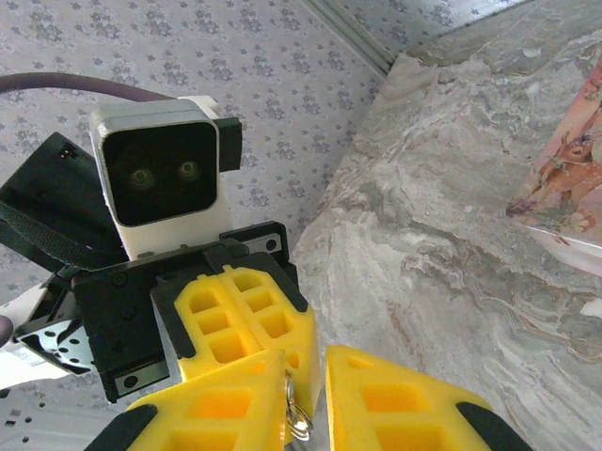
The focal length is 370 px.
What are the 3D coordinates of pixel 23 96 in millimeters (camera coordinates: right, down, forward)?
(-450, -209, 586)

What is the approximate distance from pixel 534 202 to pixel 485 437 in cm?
28.2

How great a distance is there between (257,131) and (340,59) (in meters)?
0.256

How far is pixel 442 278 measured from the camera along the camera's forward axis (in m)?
0.429

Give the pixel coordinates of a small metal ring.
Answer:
(298, 422)

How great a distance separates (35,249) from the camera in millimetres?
210

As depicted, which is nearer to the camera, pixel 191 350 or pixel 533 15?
pixel 191 350

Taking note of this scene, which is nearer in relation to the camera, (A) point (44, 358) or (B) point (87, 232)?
(B) point (87, 232)

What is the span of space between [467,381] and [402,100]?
1.707ft

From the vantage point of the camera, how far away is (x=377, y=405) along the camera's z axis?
7.2 centimetres

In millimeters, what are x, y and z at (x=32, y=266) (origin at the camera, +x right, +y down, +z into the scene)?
(-425, 64, 573)

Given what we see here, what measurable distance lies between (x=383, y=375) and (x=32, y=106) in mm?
726

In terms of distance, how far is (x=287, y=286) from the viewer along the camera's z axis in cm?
14.7

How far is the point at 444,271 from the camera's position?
432 mm

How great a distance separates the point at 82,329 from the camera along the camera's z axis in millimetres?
236

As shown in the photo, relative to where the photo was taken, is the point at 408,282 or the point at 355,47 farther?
the point at 355,47

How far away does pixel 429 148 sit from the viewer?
56.0cm

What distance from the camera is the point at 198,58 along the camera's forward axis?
0.690 m
